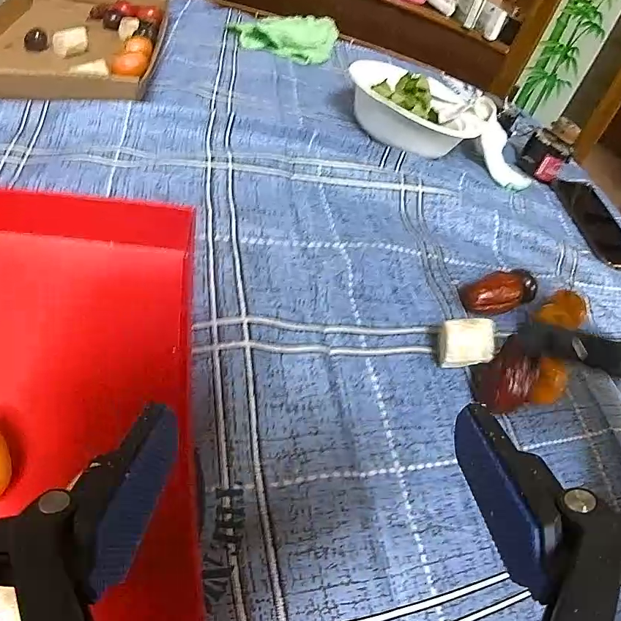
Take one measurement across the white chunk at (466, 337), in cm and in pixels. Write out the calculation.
Real span ≈ 2.9 cm
Endpoints: (466, 318), (466, 367)
Span in pixels = 367 − 318 = 49 px
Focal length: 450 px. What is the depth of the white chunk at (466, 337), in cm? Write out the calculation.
Depth = focal length × real span ÷ span in pixels = 450 × 2.9 ÷ 49 = 26.6 cm
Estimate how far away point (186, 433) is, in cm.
16.4
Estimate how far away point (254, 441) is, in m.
0.195
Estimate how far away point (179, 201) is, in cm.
28.7
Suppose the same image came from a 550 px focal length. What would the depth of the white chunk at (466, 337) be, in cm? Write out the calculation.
Depth = focal length × real span ÷ span in pixels = 550 × 2.9 ÷ 49 = 32.6 cm
